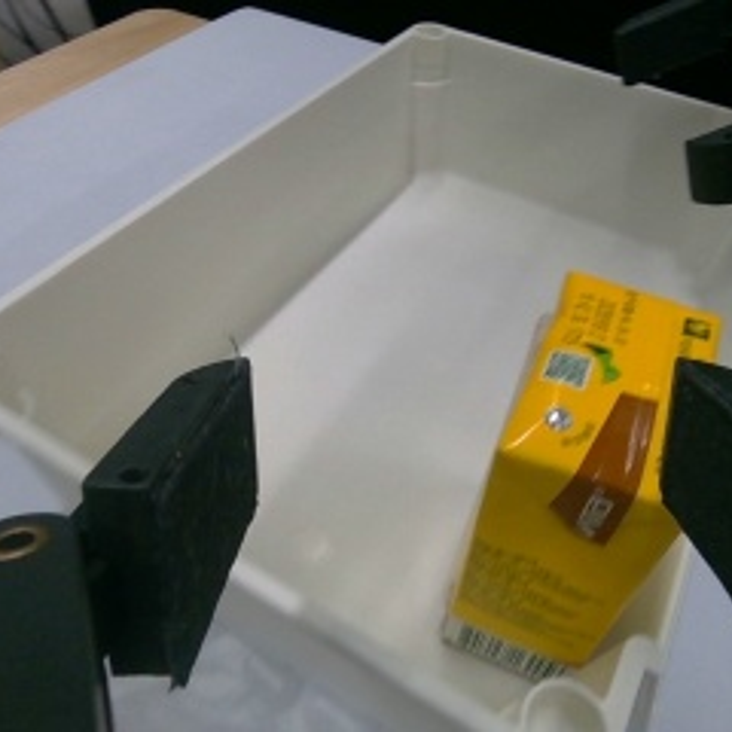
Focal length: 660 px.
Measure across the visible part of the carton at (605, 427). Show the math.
Physical size ≈ 11.8 cm
Opposite edges: (529, 674), (648, 293)
Size in the image = √((648 - 529)² + (674 - 293)²) = 399 px
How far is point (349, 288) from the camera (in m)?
0.321
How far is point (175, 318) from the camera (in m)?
0.250
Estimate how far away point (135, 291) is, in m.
0.228
